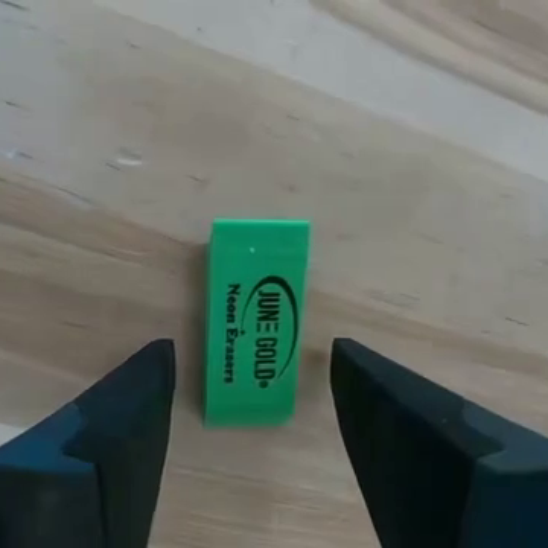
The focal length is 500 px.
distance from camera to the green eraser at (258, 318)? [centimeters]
Around 10.0 centimeters.
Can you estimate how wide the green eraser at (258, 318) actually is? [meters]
Looks like 0.019 meters.
